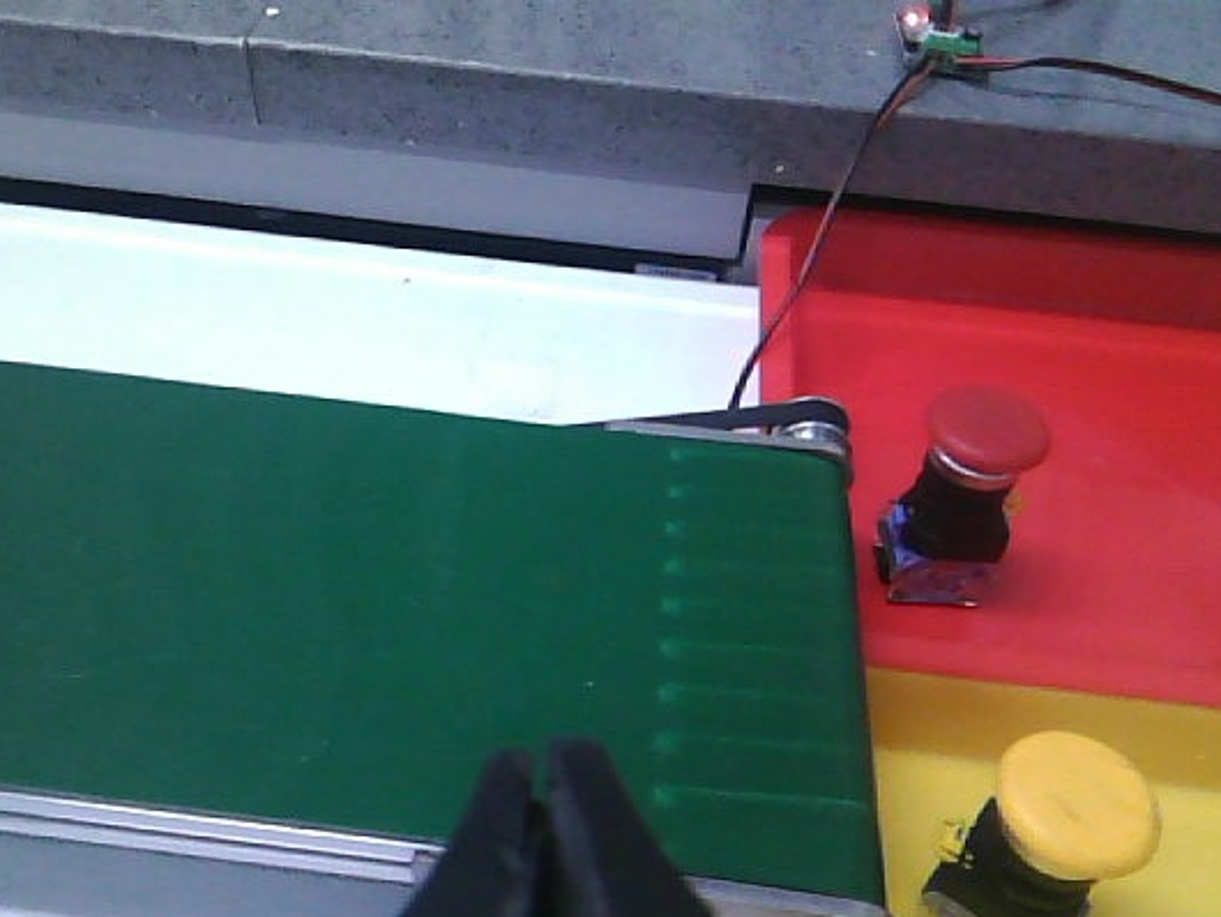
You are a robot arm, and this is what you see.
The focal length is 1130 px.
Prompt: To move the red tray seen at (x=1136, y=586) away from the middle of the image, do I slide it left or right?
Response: right

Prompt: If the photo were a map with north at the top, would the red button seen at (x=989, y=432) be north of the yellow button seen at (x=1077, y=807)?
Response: yes

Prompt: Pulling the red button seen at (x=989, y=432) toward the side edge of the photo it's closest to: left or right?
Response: right

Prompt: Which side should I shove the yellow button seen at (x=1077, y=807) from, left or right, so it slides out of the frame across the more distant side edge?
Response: right

